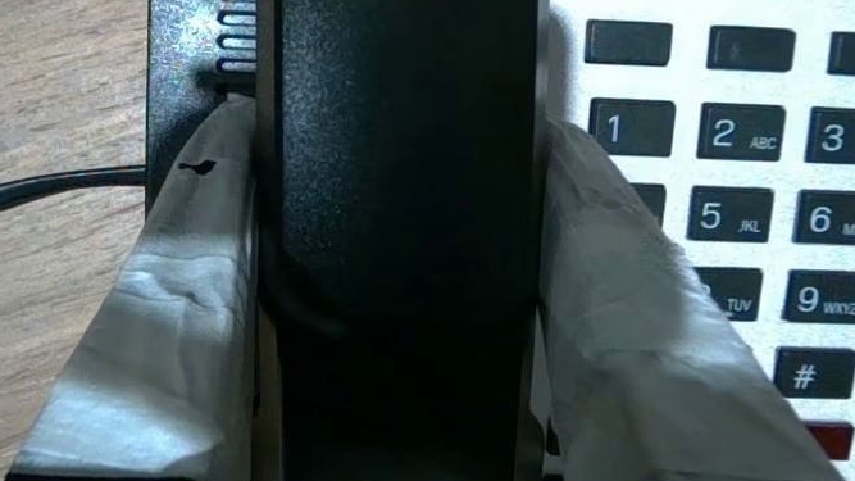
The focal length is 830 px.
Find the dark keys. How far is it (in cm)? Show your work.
Location: (754, 137)
Opposite edges: (700, 130), (781, 134)
Size in pixels = sqrt((781 - 700)^2 + (134 - 130)^2) = 81 px
True size ≈ 1.5 cm
Depth = focal length * true size / size in pixels = 830 * 1.5 / 81 = 15.4 cm
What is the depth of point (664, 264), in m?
0.105
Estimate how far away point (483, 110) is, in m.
0.118
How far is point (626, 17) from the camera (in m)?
0.143
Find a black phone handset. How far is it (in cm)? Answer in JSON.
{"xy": [408, 22], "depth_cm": 11.8}
